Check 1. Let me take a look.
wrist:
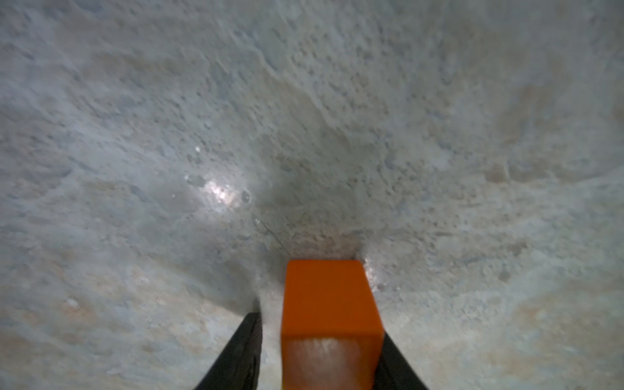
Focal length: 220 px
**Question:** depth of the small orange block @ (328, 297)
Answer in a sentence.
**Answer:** The depth is 70 mm.

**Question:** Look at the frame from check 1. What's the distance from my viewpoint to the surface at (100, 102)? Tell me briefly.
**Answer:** 62 mm.

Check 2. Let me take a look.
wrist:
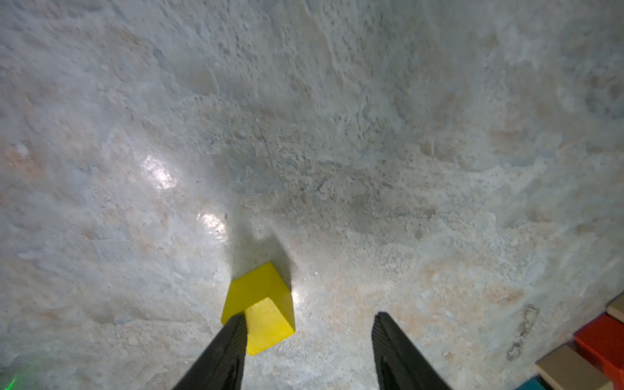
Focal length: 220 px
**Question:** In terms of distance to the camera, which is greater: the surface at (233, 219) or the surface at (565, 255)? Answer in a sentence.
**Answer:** It's the surface at (565, 255).

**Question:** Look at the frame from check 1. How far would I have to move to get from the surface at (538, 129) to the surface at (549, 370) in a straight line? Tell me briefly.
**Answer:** Around 131 mm.

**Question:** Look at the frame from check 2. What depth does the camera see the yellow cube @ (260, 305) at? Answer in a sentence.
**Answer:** I'd say 92 mm.

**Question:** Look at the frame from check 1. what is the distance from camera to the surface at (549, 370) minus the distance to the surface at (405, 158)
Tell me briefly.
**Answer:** Just about 47 mm.

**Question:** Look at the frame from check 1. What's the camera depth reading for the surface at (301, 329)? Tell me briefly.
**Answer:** Around 62 mm.

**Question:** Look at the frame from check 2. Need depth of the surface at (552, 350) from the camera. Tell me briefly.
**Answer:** Looks like 182 mm.

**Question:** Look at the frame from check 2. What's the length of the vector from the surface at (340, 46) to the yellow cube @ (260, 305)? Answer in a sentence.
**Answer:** It's about 104 mm.

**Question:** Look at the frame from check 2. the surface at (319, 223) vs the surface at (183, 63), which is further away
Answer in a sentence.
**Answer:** The surface at (319, 223) sits farther back.

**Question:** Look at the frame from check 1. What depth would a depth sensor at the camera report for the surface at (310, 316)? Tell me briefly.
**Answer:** Estimated at 65 mm.

